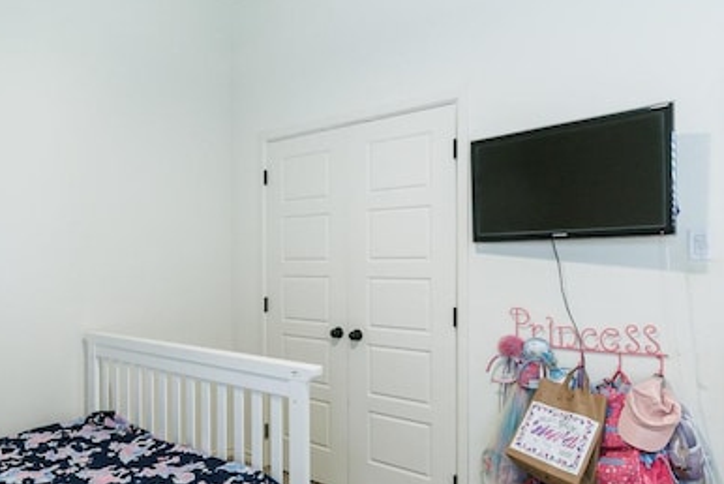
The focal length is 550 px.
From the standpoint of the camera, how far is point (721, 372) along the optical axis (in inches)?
80.9

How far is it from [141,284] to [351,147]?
1334 millimetres

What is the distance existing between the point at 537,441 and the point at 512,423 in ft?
0.60

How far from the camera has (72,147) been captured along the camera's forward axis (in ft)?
8.13

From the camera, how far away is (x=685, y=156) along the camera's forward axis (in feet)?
6.99

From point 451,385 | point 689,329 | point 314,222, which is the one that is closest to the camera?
point 689,329

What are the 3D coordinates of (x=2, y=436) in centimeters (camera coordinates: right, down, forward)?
(-157, 85, 213)

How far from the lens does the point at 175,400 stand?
2.13 metres

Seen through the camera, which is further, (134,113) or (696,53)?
(134,113)

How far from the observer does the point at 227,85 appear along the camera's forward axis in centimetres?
340

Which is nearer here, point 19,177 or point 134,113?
point 19,177

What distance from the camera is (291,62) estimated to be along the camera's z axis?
10.3 ft

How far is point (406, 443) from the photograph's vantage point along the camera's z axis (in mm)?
2709

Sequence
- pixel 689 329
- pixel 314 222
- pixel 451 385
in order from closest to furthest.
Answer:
pixel 689 329
pixel 451 385
pixel 314 222

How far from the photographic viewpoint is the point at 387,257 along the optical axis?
2.80 metres

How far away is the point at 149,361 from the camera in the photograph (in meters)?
2.21

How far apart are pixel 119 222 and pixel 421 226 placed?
1523 mm

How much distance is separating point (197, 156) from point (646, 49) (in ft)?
7.23

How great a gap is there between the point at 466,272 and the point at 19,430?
6.97 feet

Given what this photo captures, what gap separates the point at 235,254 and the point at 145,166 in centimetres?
81

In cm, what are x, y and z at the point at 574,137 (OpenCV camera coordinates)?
(77, -38, 223)

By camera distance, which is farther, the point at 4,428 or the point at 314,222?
the point at 314,222

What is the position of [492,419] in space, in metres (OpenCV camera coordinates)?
(0.54, 0.77, 2.44)
